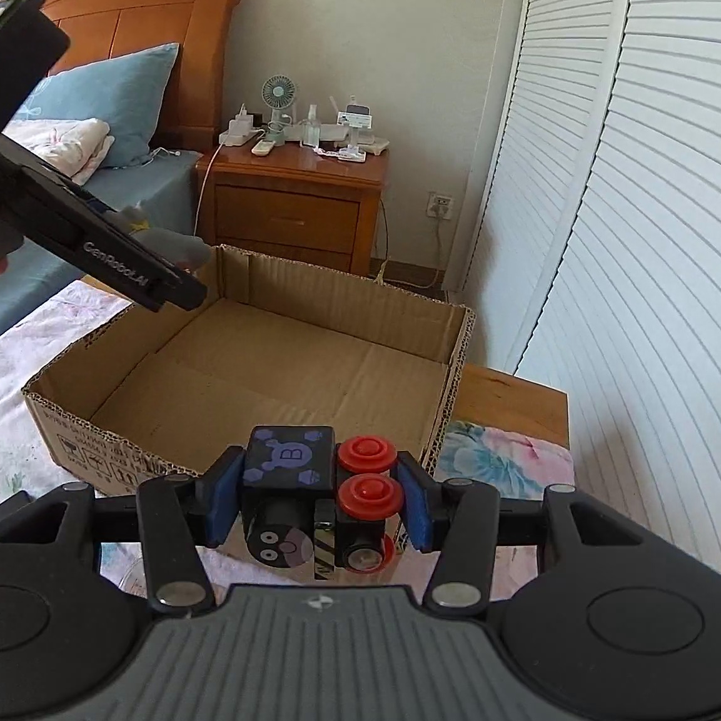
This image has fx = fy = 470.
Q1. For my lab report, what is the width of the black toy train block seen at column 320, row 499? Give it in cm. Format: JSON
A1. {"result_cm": 4.1}

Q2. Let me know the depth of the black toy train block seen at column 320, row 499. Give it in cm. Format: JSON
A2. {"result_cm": 11.9}

